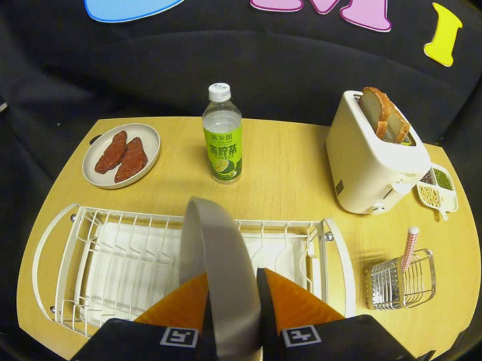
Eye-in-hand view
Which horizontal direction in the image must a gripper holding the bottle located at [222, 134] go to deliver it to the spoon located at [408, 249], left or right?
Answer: right
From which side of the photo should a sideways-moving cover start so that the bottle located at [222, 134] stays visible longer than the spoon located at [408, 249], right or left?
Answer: right
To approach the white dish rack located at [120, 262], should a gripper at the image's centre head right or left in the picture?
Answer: left
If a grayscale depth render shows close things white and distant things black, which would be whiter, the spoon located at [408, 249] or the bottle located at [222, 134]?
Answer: the spoon
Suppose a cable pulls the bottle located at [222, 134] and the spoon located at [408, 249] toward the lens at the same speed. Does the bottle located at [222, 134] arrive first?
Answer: no
